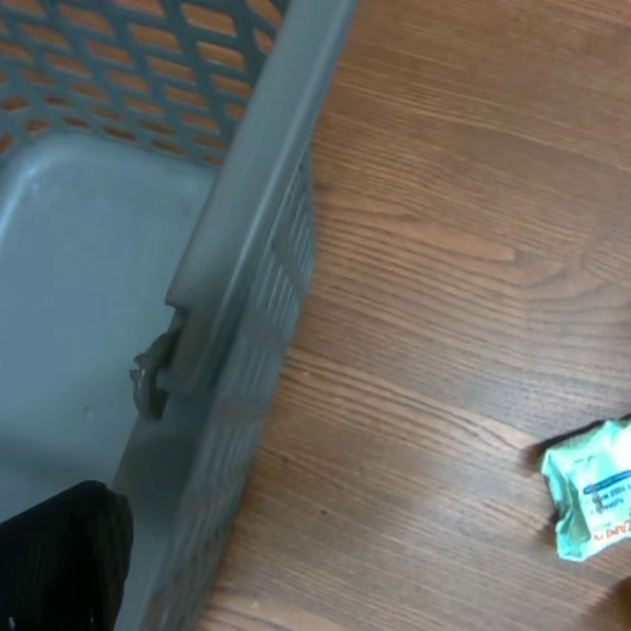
Question: the depth at the packet located at (623,470)?
Answer: 0.366 m.

Question: Which way must you shift to be aligned with the grey basket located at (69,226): left or right?
Answer: Left.

Question: State whether the packet located at (623,470) appears left or right of the gripper.
Answer: Right.

Question: how far till the fingertips are even with the grey basket
Answer: 0.312 m.

